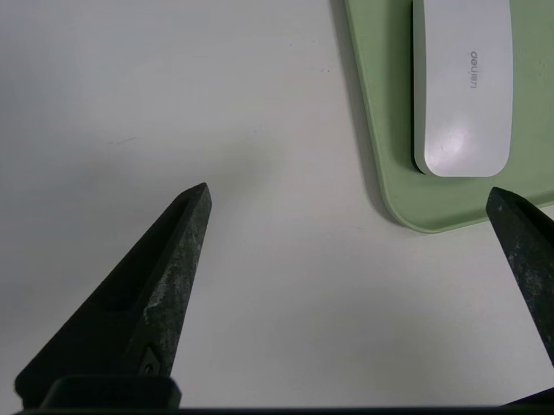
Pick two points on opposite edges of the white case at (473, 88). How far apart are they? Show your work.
Real size ≈ 6.2 cm
Edge pixels: (414, 88), (512, 88)
Size in the image = 512 − 414 = 98 px
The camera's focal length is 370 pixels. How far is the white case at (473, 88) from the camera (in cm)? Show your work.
Depth = focal length × real size ÷ size in the image = 370 × 6.2 ÷ 98 = 23.4 cm
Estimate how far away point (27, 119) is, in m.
0.210
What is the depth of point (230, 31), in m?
0.231
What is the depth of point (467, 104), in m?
0.226
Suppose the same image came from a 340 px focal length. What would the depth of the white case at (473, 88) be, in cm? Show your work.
Depth = focal length × real size ÷ size in the image = 340 × 6.2 ÷ 98 = 21.5 cm
